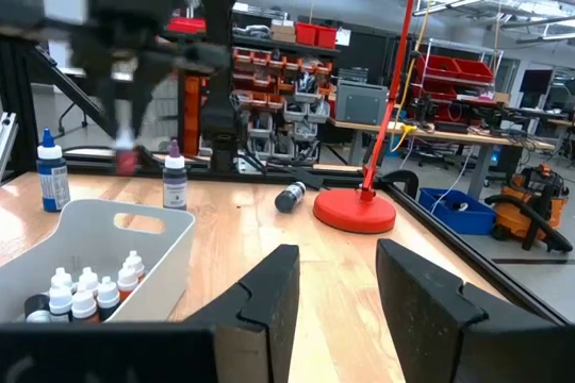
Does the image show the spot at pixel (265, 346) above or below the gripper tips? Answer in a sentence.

In the image, the spot at pixel (265, 346) is below the gripper tips.

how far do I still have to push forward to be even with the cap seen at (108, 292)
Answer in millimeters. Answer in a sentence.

To be level with the cap seen at (108, 292), the gripper must still advance 148 mm.

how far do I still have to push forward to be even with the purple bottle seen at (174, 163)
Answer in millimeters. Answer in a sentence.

To be level with the purple bottle seen at (174, 163), the gripper must still advance 387 mm.

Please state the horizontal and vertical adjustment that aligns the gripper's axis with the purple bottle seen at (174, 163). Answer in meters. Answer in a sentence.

In the gripper's own frame, pointing the fingers straight at the purple bottle seen at (174, 163) calls for a shift of 0.202 m to the left and 0.077 m down.

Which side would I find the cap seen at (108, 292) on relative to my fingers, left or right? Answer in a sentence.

In this image, the cap seen at (108, 292) sits on the gripper's left.

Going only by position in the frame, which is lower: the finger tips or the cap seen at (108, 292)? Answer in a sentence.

In the frame, the cap seen at (108, 292) appears lower than the finger tips.

